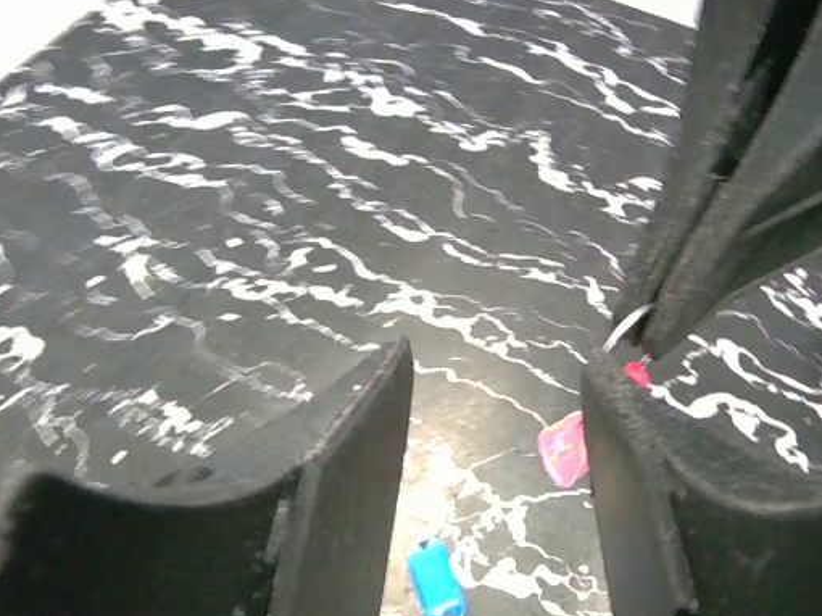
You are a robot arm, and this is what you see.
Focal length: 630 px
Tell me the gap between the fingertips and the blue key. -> The blue key is 0.237 metres away.
